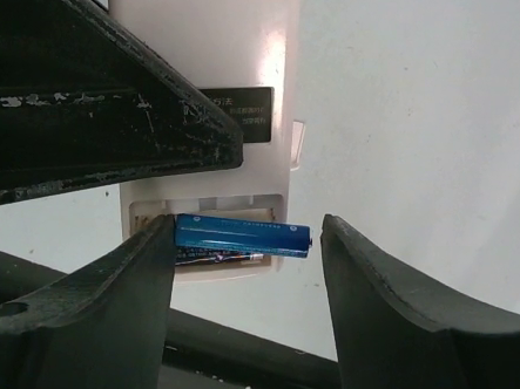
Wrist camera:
The blue battery located at [243, 234] has a depth from the camera of 14.6 cm.
